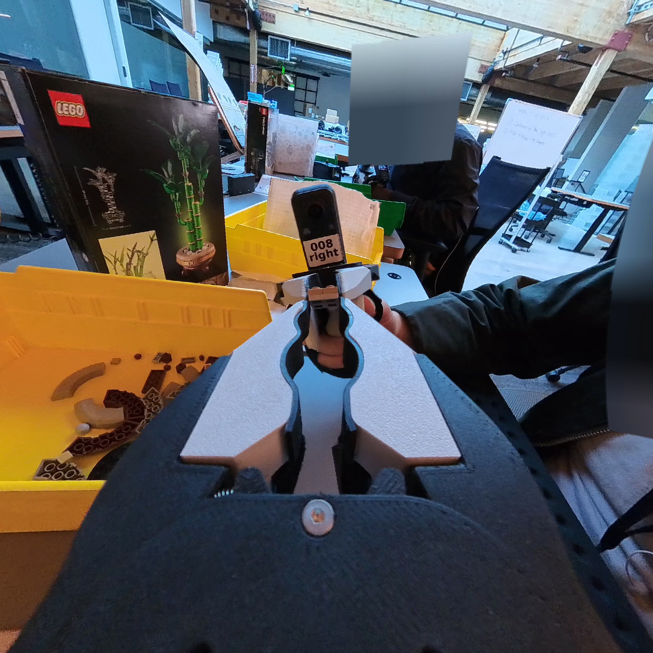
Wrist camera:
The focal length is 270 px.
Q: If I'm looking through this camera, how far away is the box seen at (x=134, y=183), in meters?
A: 0.318 m
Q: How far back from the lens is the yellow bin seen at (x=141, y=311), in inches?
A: 12.3 in
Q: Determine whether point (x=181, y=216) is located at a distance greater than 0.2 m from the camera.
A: Yes
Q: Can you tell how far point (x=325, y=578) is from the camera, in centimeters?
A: 4.3 cm
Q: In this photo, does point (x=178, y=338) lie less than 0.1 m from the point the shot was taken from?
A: No
